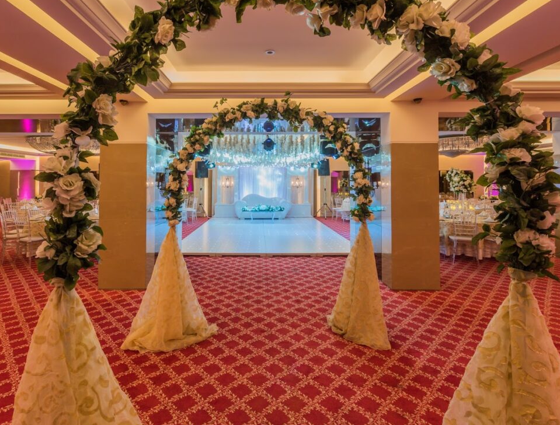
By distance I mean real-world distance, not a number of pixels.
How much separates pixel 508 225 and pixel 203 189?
17208mm

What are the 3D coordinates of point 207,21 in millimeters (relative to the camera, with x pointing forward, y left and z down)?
(1751, 399, -1047)

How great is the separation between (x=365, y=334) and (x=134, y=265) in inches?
153

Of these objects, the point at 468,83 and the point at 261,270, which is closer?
the point at 468,83

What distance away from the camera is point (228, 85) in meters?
4.93

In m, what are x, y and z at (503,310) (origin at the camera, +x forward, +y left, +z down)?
(1.56, -1.10, 0.49)

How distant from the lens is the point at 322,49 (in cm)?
442

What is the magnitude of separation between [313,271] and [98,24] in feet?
16.7

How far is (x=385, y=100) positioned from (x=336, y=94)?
886 mm

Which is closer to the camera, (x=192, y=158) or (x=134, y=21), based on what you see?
(x=134, y=21)

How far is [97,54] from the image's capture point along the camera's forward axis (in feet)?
12.0

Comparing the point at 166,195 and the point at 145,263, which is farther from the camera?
the point at 145,263

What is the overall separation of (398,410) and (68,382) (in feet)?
7.17

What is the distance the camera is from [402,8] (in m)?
1.65

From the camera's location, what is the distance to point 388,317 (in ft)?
13.7

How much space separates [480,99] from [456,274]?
17.7 ft

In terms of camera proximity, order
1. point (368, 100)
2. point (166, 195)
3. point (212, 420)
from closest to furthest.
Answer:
point (212, 420) < point (166, 195) < point (368, 100)

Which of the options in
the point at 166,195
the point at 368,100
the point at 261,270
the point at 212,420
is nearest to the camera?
the point at 212,420

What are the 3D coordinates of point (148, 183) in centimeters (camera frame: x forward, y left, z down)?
(542, 222, -49)

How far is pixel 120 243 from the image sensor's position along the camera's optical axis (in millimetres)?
5378

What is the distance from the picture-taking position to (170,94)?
512 cm

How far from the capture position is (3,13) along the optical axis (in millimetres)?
2718

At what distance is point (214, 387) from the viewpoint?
105 inches
